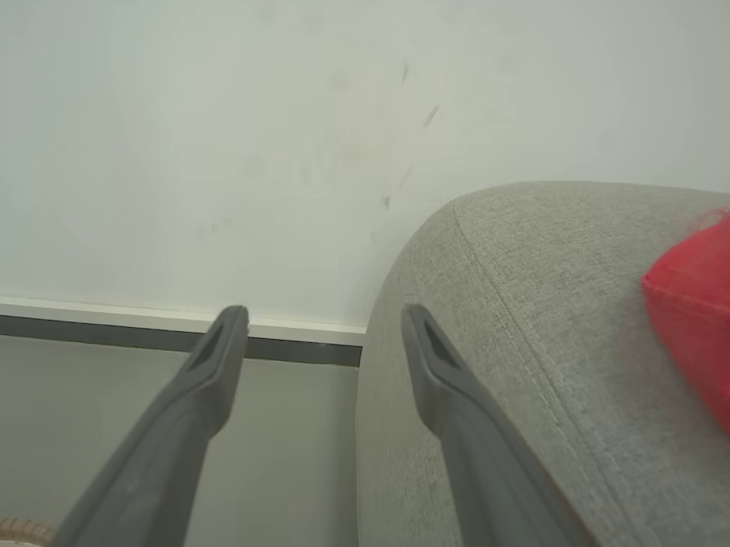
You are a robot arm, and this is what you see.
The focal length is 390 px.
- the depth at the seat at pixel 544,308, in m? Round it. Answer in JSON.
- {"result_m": 0.15}
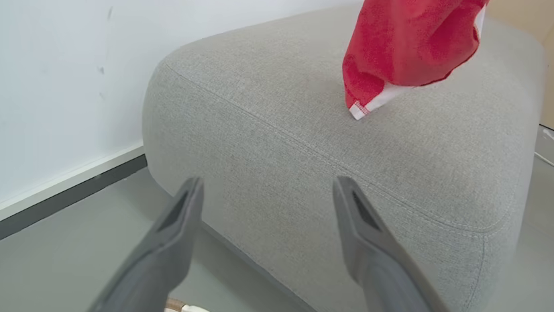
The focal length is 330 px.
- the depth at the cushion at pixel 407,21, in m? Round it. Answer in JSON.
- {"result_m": 0.27}
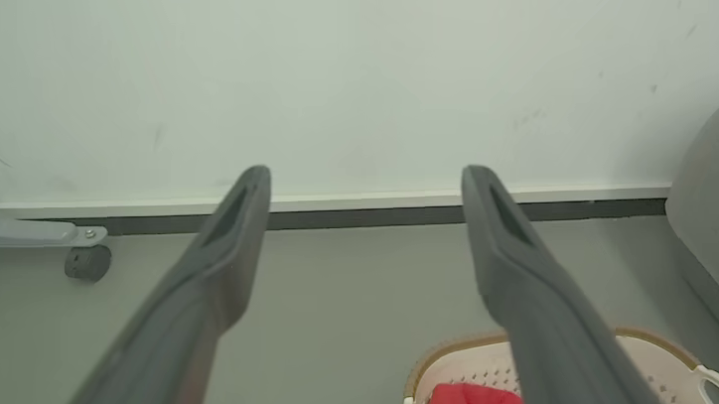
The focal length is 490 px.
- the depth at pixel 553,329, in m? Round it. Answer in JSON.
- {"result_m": 0.08}
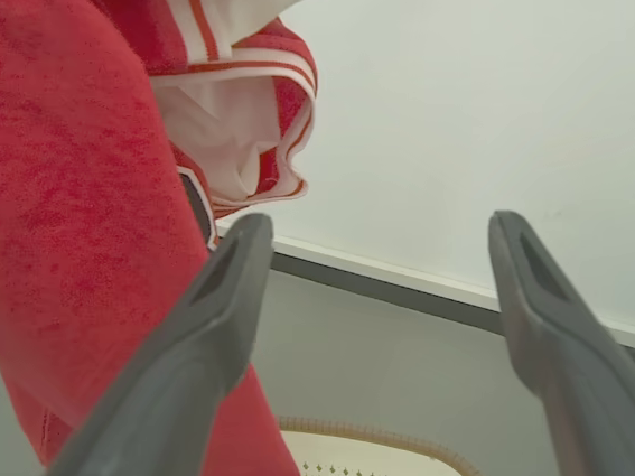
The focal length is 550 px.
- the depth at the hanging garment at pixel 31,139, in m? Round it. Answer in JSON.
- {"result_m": 0.17}
